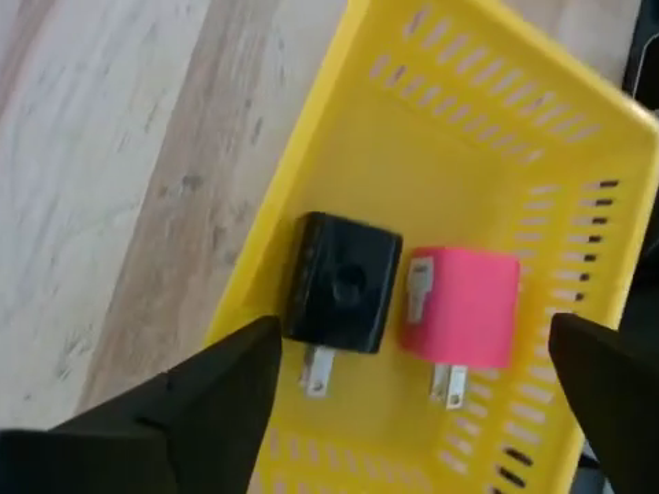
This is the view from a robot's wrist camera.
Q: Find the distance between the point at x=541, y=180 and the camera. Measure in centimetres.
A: 17.2 centimetres.
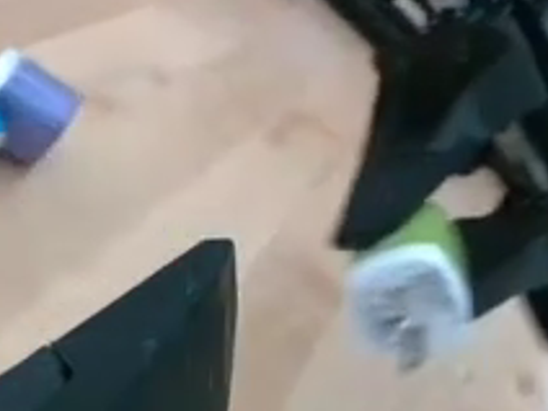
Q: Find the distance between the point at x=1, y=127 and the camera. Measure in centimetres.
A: 30.0 centimetres.
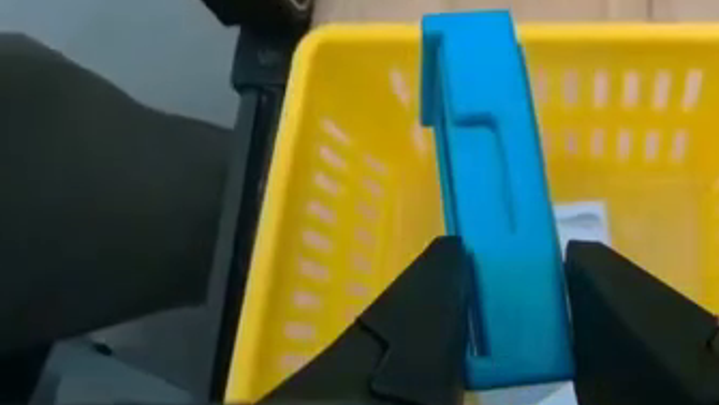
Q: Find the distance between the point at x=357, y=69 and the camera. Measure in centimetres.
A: 16.5 centimetres.
